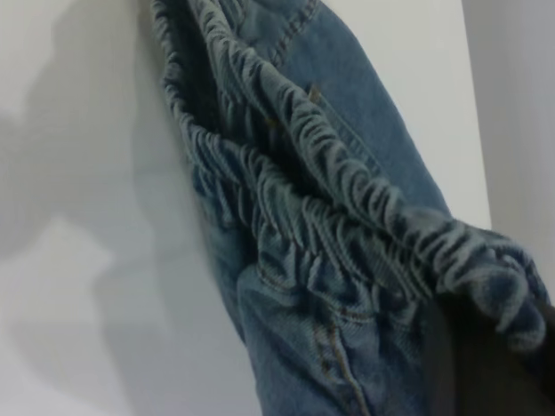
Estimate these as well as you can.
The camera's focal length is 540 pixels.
Measured in 3D, the distance from pixel (39, 56) to pixel (20, 259) is 8.3 cm.
From pixel (135, 350) to pixel (97, 277) it is 4.6 cm.
The distance separating pixel (123, 307) and pixel (539, 350) is roughly 20.7 cm.
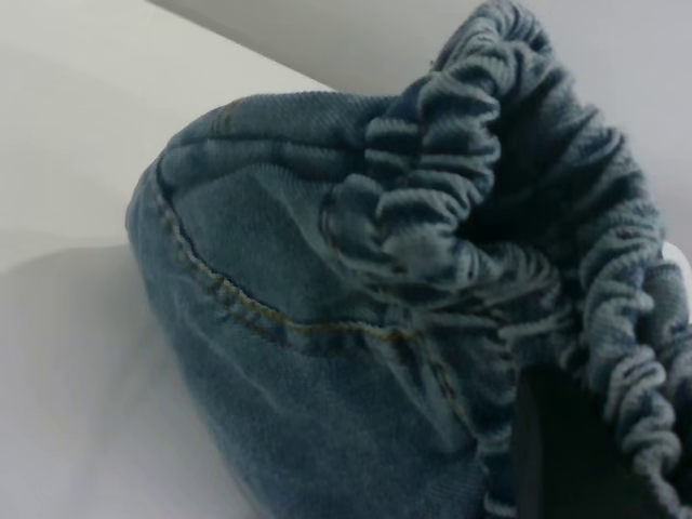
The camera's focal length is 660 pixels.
Measured in 3D, the distance from pixel (652, 389) to pixel (23, 367) is 28.0 cm.
From pixel (67, 138) to pixel (95, 128) it is 1.9 cm.
The distance separating pixel (335, 77) and pixel (45, 129) is roughly 30.6 cm.
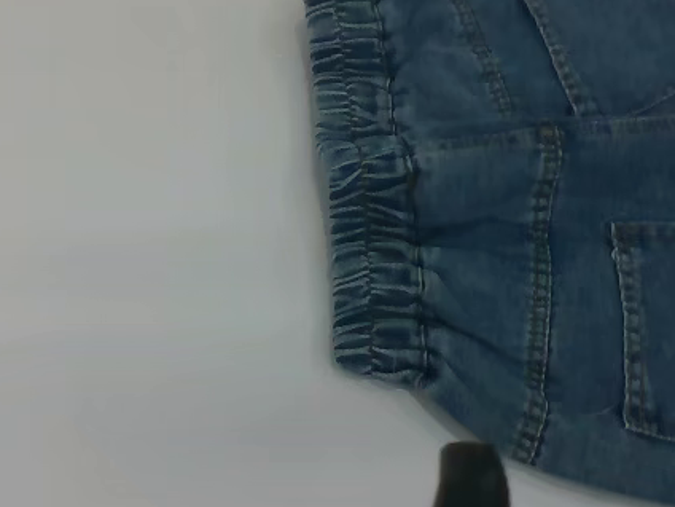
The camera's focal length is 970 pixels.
Measured in 3D, the distance from pixel (594, 475) to pixel (120, 231) is 25.3 cm.
From pixel (292, 385) to pixel (97, 305) it is 10.0 cm.
The distance separating pixel (301, 442) and pixel (183, 255) is roughly 11.3 cm.
